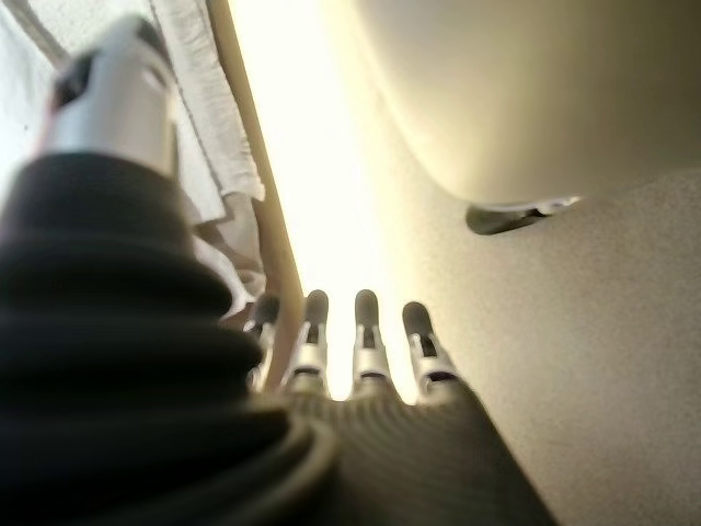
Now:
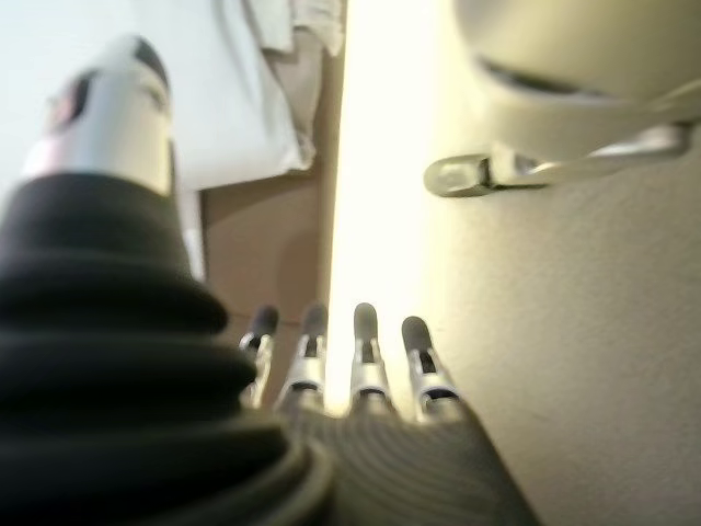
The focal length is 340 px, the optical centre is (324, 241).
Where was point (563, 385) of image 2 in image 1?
[581, 417]
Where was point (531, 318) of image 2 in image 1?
[525, 359]
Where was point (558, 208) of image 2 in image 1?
[504, 254]
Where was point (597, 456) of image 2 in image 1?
[642, 482]
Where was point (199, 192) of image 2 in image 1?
hidden
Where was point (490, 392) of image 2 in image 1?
[518, 445]
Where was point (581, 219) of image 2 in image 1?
[527, 258]
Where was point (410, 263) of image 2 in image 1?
[400, 336]
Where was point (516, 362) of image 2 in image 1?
[529, 406]
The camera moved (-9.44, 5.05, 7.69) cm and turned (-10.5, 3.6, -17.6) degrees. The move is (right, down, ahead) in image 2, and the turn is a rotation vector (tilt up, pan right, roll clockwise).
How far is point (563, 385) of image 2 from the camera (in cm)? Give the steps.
Same point in image 1: (581, 417)
Lens distortion: too large to triangulate
Depth ≈ 55.5 cm
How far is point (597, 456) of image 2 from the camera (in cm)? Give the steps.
Same point in image 1: (642, 482)
Lens distortion: too large to triangulate
Depth ≈ 54.1 cm
